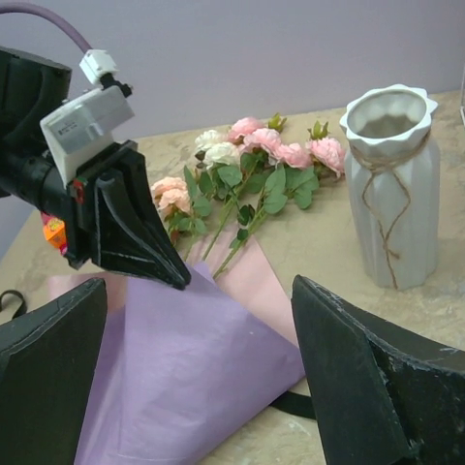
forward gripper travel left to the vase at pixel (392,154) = 16.4 centimeters
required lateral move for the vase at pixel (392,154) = right
